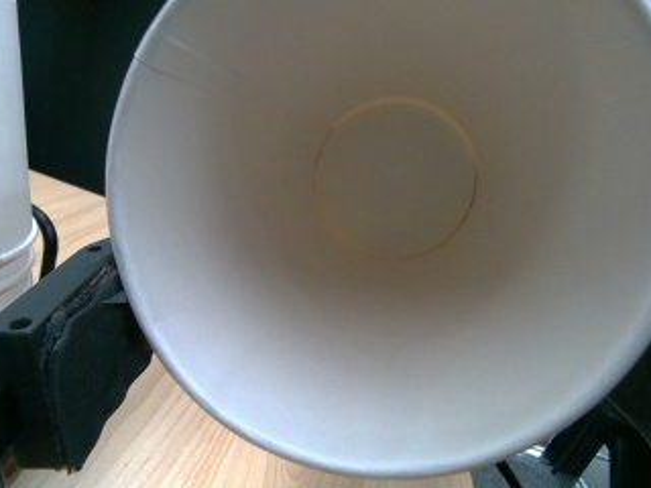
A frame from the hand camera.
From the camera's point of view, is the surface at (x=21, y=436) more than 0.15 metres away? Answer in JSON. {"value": false}
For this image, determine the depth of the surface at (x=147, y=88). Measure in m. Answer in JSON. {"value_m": 0.07}
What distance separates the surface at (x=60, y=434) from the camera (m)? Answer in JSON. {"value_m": 0.07}
